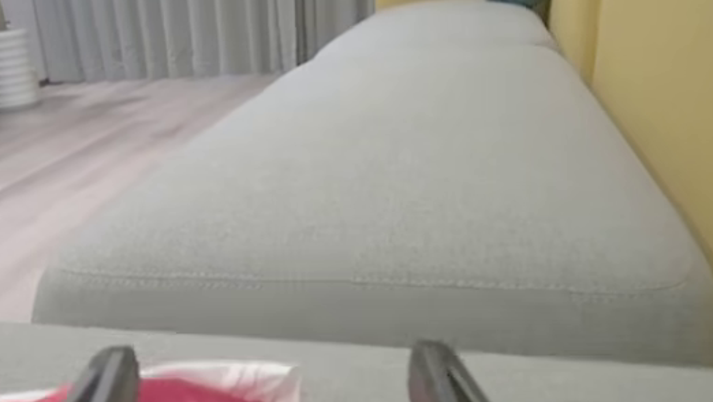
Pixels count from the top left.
Which is farther from the spot the photo was taken from, the point at (329, 252) or the point at (156, 144)? The point at (156, 144)
From where the camera sits, does the point at (295, 287) lie nearer than the point at (268, 74)? Yes
Along the viewing direction, how far away is the point at (105, 125)? ~2.79 meters
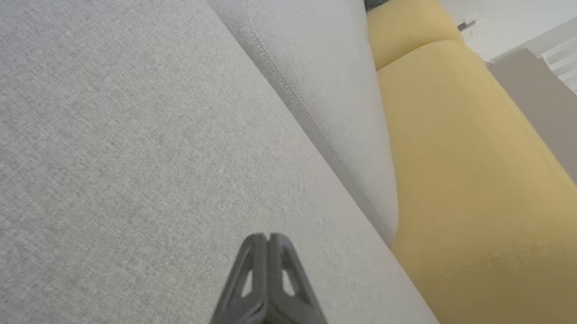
Which is farther from the spot the photo was taken from, the point at (2, 58) or the point at (507, 101)? The point at (507, 101)
From where the camera sits, does the point at (522, 19) lie nearer than the point at (93, 151)? No
Along the viewing direction, how far away is the point at (57, 246)? ~0.15 meters
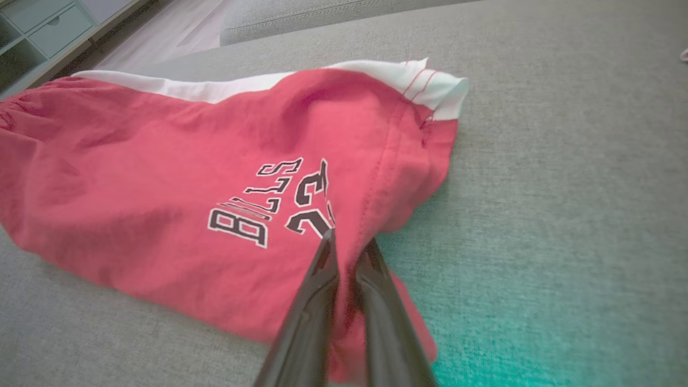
Which is farther from the spot the photo was taken from, the point at (170, 298) or the point at (47, 173)? The point at (47, 173)
From where the camera sits, does the point at (196, 124) lie nearer than the point at (631, 273)? No
Along the viewing direction, how far away is the point at (57, 71)? ~1.61 meters
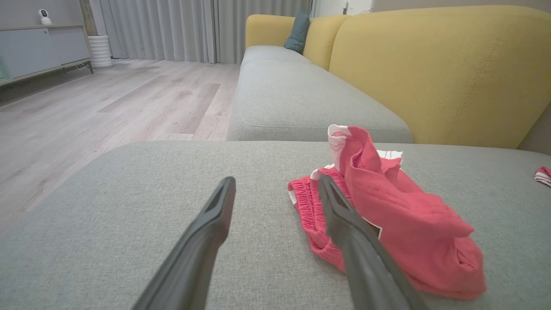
Which is farther from the spot the photo was taken from, the point at (138, 162) or the point at (68, 63)? The point at (68, 63)
From where the camera sits, does the point at (150, 208) lie nearer than the point at (211, 80)? Yes
Along the viewing direction, how far away is the point at (211, 60)? ~3.30 meters
